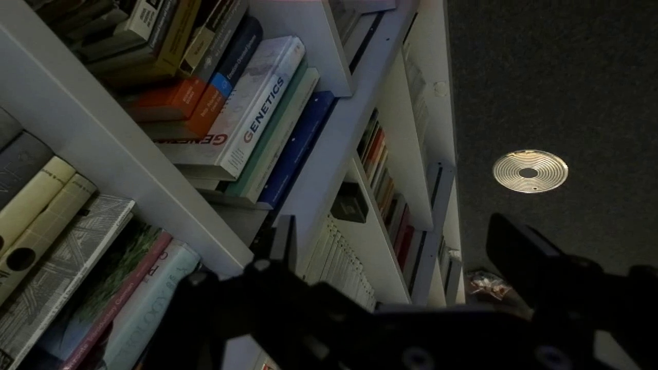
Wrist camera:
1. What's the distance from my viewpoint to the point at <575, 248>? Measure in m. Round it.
2.07 metres
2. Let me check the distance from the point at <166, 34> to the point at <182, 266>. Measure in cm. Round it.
30 centimetres
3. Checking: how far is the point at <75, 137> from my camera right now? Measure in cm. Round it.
32 centimetres
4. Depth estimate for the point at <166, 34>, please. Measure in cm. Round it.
47 centimetres
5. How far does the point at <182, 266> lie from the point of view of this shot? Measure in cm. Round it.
44 centimetres
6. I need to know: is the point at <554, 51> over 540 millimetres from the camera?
Yes
